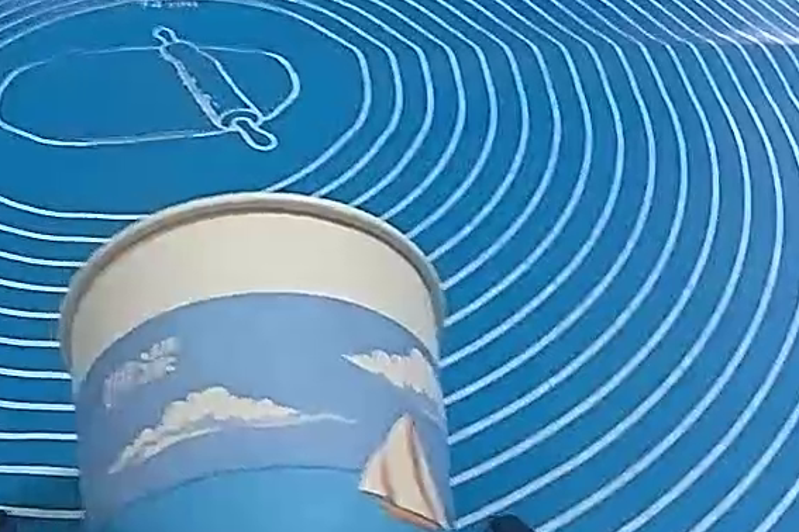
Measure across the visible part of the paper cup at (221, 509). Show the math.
True span ≈ 4.9 cm
Opposite edges: (85, 518), (446, 496)
Span in pixels = √((446 − 85)² + (518 − 496)²) = 362 px
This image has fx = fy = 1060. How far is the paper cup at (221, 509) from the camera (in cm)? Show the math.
Distance = focal length × true span ÷ span in pixels = 1060 × 4.9 ÷ 362 = 14.3 cm
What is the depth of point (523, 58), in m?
0.335
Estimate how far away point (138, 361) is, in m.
0.143
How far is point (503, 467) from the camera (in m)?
0.208
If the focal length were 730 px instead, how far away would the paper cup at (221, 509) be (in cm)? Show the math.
Distance = focal length × true span ÷ span in pixels = 730 × 4.9 ÷ 362 = 9.9 cm
